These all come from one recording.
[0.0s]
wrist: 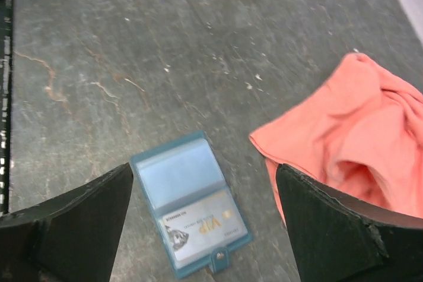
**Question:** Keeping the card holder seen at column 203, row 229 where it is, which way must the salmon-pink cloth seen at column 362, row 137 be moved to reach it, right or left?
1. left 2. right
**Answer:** 1. left

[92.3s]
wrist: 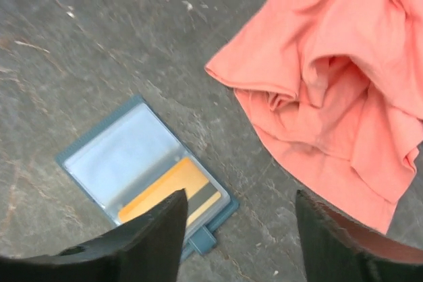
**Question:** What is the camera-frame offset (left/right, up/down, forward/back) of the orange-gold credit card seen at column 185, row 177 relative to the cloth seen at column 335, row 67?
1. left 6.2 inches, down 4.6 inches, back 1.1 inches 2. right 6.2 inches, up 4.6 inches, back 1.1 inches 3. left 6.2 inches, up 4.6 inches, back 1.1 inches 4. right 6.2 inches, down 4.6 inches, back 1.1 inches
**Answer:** 1. left 6.2 inches, down 4.6 inches, back 1.1 inches

